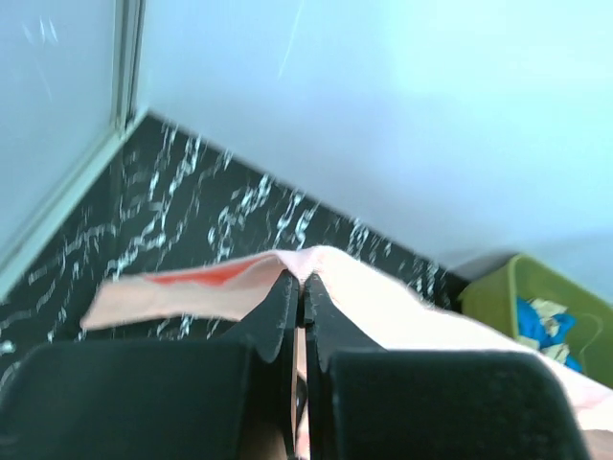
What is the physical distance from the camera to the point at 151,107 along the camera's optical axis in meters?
0.729

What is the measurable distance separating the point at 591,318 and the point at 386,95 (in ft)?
2.568

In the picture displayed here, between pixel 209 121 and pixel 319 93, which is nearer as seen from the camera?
pixel 319 93

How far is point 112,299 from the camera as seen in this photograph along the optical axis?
55.9 cm

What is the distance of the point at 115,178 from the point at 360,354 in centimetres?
70.8

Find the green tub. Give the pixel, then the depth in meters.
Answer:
(547, 294), 0.895 meters

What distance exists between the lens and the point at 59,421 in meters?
0.030

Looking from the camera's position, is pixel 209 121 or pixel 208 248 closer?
pixel 208 248

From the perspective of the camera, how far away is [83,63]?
513 millimetres

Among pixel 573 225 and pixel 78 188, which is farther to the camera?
pixel 573 225

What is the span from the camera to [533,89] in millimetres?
520

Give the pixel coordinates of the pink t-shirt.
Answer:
(383,297)

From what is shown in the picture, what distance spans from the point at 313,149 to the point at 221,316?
1.148 feet

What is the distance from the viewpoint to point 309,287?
12.6 cm

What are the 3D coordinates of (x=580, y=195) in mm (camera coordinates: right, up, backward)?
(480, 66, -650)

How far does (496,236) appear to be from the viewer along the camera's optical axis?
2.593ft

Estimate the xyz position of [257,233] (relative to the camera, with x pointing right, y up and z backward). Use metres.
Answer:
(-0.099, 0.000, -0.729)

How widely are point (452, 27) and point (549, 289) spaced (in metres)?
0.689

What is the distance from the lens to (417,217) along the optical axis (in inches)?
31.60
